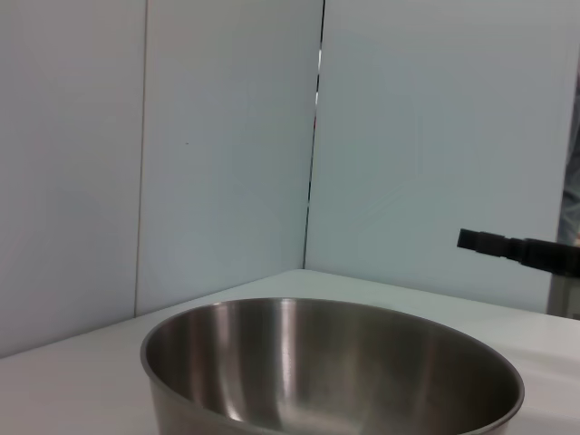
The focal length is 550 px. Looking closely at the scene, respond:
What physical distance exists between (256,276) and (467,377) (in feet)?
1.829

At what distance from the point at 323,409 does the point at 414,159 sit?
0.599 meters

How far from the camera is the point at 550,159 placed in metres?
0.828

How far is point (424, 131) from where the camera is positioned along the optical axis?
91.5cm

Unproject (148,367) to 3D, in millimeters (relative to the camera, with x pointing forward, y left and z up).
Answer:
(289, 70, -77)

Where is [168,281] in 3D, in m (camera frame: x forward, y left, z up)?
(0.707, 0.148, -0.079)

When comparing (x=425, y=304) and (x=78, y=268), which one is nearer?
(x=78, y=268)

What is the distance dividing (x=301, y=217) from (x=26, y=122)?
0.560 meters

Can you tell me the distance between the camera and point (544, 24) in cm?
82.7

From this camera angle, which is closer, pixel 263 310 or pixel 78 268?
pixel 263 310

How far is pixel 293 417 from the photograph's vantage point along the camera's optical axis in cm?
40.8

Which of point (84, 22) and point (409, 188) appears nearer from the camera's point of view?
point (84, 22)

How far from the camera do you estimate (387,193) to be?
948mm

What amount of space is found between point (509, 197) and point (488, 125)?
0.116 metres

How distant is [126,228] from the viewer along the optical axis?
63.5 centimetres

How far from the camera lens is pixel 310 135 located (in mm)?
1002

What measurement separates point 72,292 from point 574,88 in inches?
28.86

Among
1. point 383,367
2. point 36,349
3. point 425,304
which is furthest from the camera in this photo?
point 425,304

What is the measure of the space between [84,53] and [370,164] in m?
0.537

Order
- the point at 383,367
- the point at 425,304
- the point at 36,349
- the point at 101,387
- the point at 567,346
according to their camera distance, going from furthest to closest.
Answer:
the point at 425,304
the point at 567,346
the point at 36,349
the point at 101,387
the point at 383,367

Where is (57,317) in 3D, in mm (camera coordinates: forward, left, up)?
(568, 231, -100)

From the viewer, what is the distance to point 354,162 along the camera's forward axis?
3.207ft

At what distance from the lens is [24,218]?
0.524 metres
